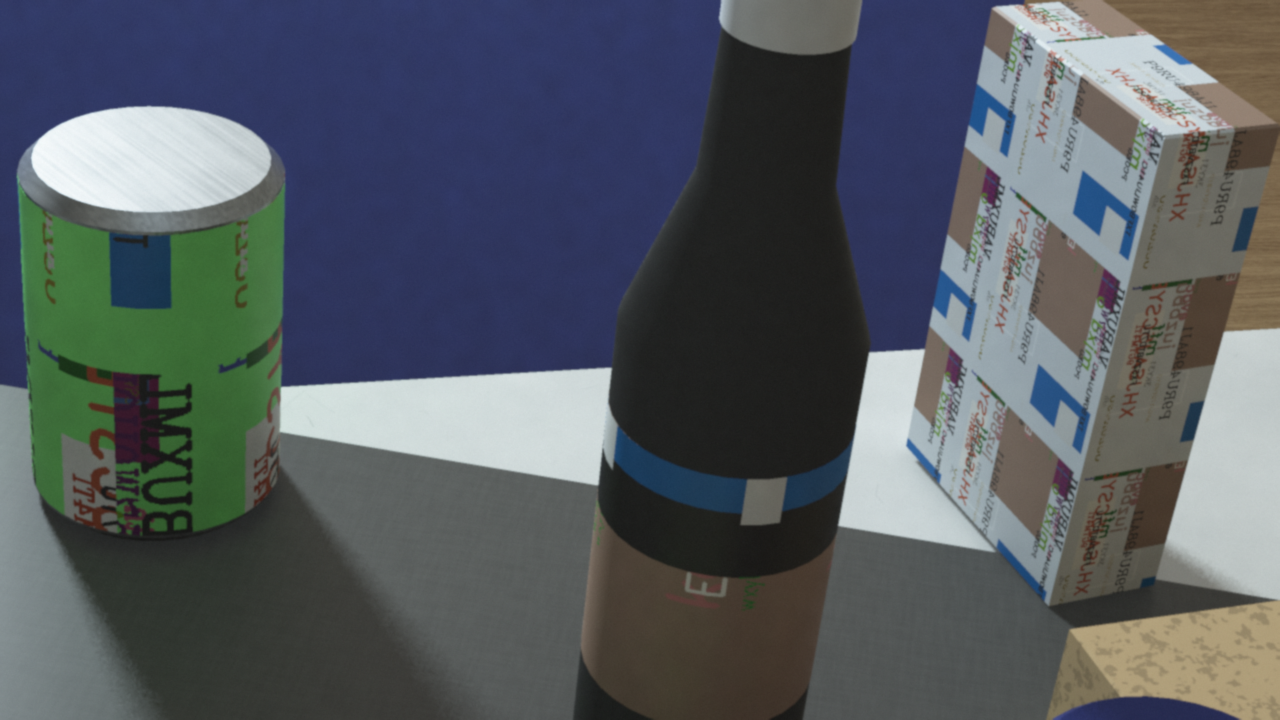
What is the distance between the camera and the box located at column 1084, row 292 in inches? Number only. 24.8
the depth at the can located at column 153, row 319 in inches? Number only. 23.9
At what distance from the camera does the spot at column 1220, row 593 appear in inches? Number only. 26.9
Need the camera-distance difference: the spot at column 217, row 80 minus the spot at column 990, row 292. In inches, please. Number only. 13.0
From where the camera stands, is the spot at column 1178, row 386 or the spot at column 660, row 419 closer? spot at column 660, row 419
Need the farther of the spot at column 1100, row 589 and the spot at column 701, row 284 from the camera. spot at column 1100, row 589
Distance between the box located at column 1084, row 292 and the can located at column 153, row 319 please
In inches, please. Number only. 10.3
What's the as-the-crow-flies distance from the spot at column 1178, row 386 to the spot at column 701, row 284 in inches? Number only. 8.1
